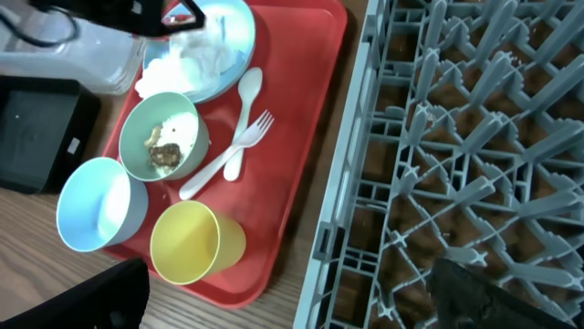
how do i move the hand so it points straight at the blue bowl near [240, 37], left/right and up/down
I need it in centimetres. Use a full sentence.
To aim the arm at the blue bowl near [240, 37], jog it 7.2 cm left and 6.0 cm up.
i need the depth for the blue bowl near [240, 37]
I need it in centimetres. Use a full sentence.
The distance between the lens and the blue bowl near [240, 37] is 42.1 cm.
